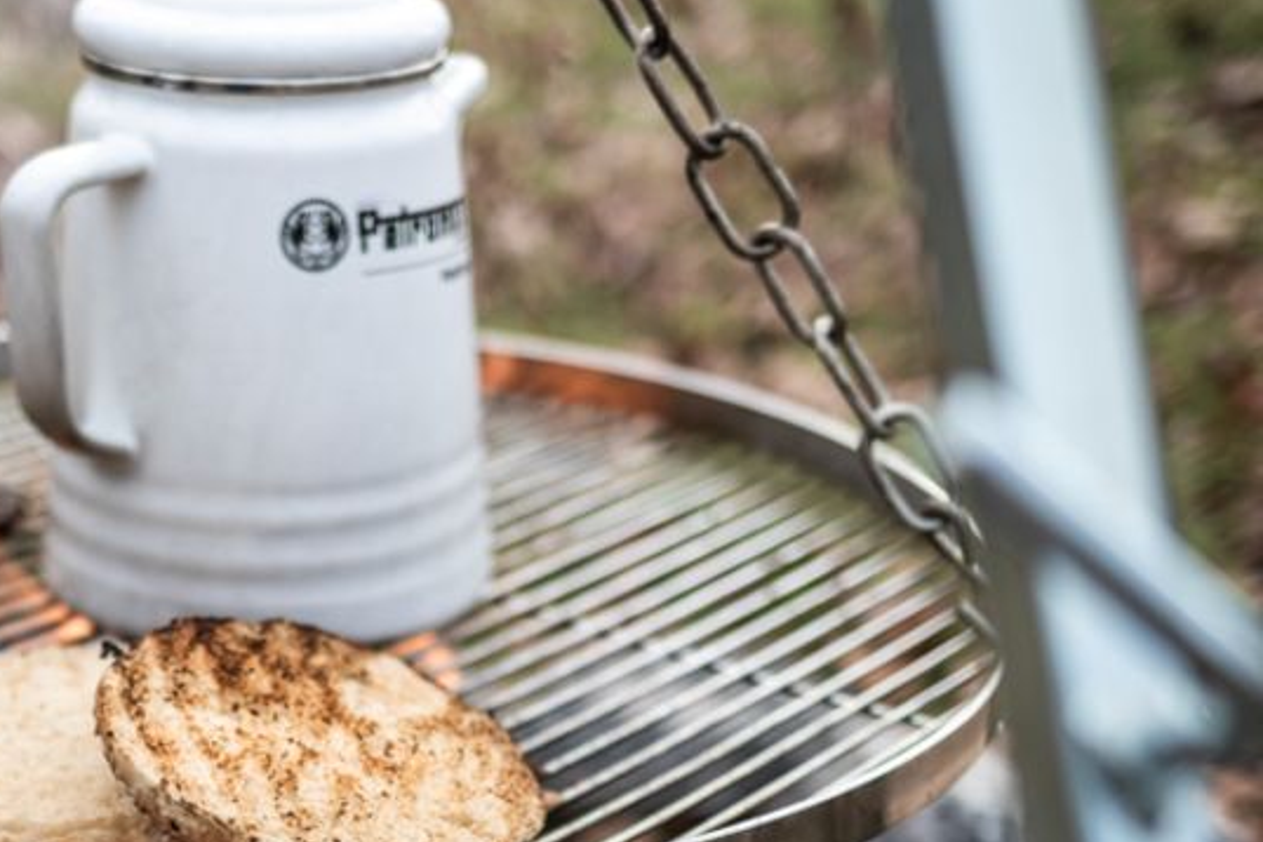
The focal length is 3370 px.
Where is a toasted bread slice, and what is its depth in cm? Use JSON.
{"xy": [313, 760], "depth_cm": 91.0}
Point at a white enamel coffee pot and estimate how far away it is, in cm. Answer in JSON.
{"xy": [255, 288], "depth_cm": 96.7}
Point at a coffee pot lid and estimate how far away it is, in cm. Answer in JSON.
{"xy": [259, 3], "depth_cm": 96.6}
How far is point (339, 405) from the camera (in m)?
0.980
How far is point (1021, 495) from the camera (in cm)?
63.2
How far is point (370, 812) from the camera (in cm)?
89.3
